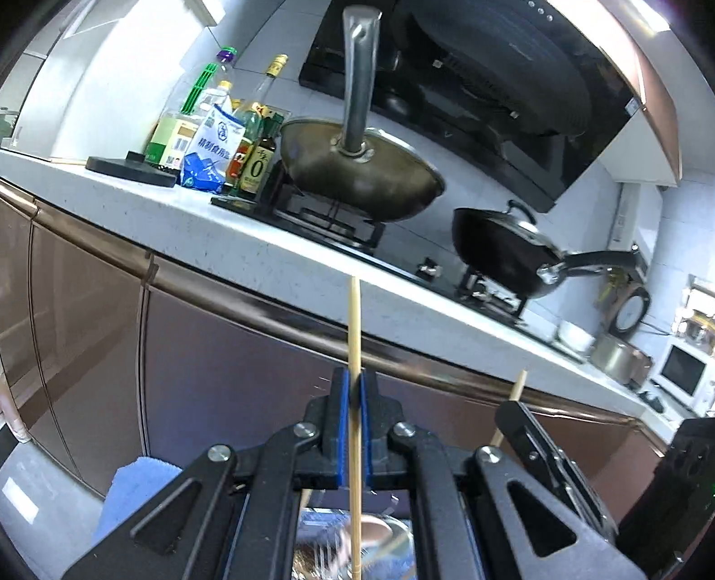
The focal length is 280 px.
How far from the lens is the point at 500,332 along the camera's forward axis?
0.869ft

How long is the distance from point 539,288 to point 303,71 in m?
0.78

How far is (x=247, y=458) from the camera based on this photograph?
0.213 ft

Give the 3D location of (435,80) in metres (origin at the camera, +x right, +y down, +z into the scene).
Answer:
(0.198, -0.541, 0.540)

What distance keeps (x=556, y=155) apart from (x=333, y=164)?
2.288 feet

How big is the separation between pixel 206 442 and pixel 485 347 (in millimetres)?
331

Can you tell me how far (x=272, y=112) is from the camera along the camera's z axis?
622mm

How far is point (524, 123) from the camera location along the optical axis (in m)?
0.56

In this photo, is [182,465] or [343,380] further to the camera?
[182,465]

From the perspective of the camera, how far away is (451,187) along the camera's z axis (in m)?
0.76

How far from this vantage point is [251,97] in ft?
1.45

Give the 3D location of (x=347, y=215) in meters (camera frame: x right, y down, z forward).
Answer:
(-0.019, -0.150, 0.543)

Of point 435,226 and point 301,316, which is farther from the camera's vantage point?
point 435,226

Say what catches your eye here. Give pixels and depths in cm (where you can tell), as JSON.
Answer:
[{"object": "lidded black pan", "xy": [504, 249], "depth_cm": 48.0}, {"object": "wooden chopstick", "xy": [355, 341], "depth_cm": 12.2}, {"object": "blue towel", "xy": [134, 490]}, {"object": "clear utensil jar", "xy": [381, 549]}, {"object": "steel wok", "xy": [359, 179], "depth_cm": 39.5}, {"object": "kitchen counter", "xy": [214, 223], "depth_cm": 19.3}]

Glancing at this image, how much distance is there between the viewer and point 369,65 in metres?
0.18

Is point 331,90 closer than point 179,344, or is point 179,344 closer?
point 179,344

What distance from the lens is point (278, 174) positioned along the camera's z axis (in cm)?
64.1

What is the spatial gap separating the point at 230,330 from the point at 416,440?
7.92 inches
